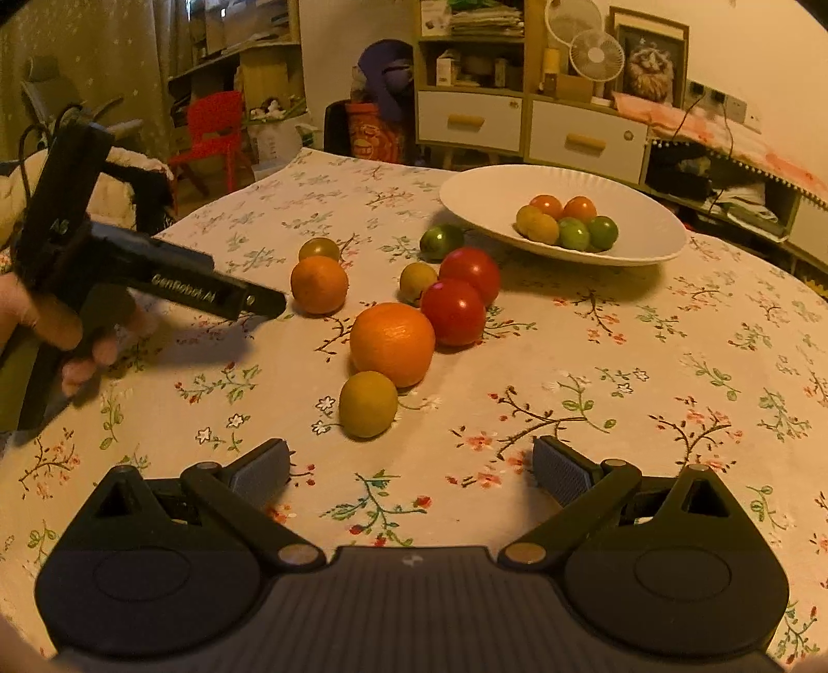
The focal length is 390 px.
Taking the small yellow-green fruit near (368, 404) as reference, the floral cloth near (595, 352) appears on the right side in the photo.
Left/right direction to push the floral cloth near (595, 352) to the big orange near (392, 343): left.
